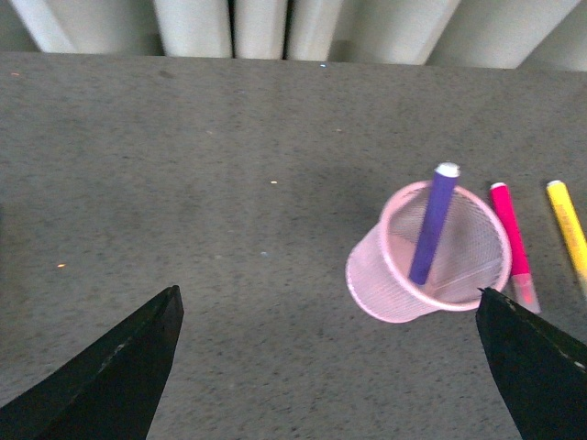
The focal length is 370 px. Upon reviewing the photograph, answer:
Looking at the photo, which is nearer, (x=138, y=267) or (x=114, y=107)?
(x=138, y=267)

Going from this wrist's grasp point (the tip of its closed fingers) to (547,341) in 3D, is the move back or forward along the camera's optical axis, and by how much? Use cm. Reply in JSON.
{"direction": "back", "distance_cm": 2.6}

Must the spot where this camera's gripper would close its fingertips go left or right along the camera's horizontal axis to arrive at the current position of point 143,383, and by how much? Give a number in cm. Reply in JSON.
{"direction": "left", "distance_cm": 4.2}

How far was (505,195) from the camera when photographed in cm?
37.1

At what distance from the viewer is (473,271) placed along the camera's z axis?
0.252m

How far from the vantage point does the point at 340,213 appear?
345 millimetres

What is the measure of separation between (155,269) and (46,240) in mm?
93

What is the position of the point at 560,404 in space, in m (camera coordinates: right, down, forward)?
(0.053, 0.036, 0.072)

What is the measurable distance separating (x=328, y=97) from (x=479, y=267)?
0.246 m

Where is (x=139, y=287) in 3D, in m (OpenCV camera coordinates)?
(-0.123, 0.050, 0.293)

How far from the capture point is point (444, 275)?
0.281 meters

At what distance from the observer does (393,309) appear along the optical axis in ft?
0.872

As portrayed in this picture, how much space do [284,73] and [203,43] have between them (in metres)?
0.093

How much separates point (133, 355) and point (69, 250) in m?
0.270

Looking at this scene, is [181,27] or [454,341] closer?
[454,341]

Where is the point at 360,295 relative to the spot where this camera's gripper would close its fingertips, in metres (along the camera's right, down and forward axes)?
(0.047, 0.037, 0.201)

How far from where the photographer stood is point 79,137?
34.4cm

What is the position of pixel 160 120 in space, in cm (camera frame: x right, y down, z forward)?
(-13.3, -10.4, 36.3)

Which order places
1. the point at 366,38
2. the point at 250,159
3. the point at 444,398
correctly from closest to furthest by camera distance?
the point at 444,398 → the point at 250,159 → the point at 366,38

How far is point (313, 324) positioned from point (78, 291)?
0.188 metres

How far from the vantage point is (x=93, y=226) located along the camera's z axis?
1.012 feet

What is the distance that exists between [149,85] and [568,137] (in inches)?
18.97

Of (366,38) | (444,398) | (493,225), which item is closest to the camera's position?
(493,225)

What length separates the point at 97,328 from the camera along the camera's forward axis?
0.905 ft

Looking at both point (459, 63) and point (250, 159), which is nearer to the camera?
point (250, 159)

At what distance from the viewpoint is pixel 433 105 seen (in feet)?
1.380

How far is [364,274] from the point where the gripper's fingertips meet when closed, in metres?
0.181
